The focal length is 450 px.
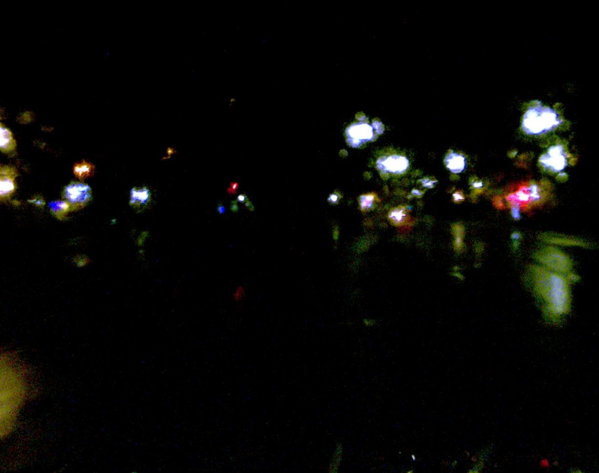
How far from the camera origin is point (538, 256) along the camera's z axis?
509 inches

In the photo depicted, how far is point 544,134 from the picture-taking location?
179ft

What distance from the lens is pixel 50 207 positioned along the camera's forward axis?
117ft

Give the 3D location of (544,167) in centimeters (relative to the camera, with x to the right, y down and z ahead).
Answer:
(3581, -997, 6203)

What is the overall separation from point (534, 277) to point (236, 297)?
6415 mm

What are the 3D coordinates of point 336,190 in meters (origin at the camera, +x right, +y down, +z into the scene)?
(6.42, -7.76, 75.21)

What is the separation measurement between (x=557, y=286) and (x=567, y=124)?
207ft

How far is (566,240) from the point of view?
18107 mm

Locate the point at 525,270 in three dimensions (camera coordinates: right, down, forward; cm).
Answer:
(550, 84, 1050)

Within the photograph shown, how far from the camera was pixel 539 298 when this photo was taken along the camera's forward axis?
7.41 m

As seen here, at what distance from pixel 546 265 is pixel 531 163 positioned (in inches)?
2167

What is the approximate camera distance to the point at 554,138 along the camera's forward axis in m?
55.4

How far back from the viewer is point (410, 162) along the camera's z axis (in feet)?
51.4

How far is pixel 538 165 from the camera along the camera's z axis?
6258 centimetres

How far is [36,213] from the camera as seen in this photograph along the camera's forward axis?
4231 centimetres

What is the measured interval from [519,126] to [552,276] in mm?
66235
